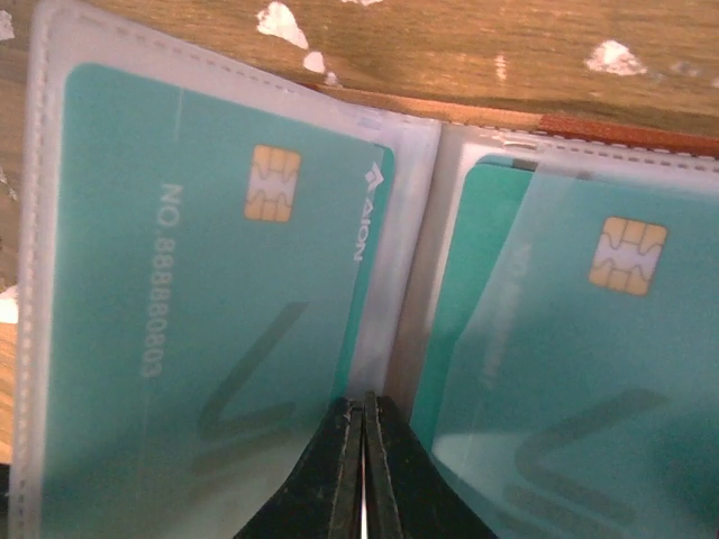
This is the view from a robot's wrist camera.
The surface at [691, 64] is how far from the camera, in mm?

72

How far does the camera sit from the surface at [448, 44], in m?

0.084

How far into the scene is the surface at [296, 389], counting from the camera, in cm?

8.2

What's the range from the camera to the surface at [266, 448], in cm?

8.1

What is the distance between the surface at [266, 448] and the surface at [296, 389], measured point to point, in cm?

1.2

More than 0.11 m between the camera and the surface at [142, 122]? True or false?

False.

